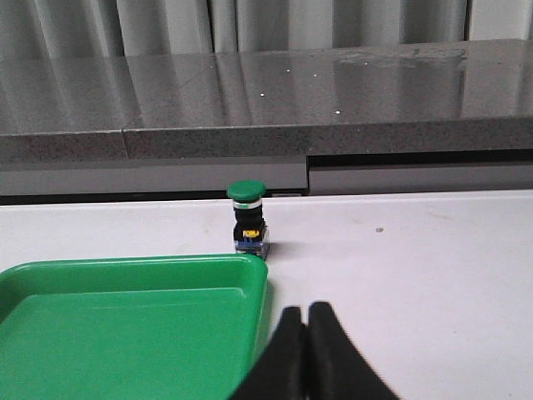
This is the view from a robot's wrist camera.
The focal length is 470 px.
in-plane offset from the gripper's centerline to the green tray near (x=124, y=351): Left: 145 mm, then down: 164 mm
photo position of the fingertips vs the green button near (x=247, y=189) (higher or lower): Lower
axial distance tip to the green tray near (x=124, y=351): 214 mm
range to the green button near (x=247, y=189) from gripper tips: 348 mm
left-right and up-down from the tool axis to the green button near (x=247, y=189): Left: 59 mm, then down: 69 mm
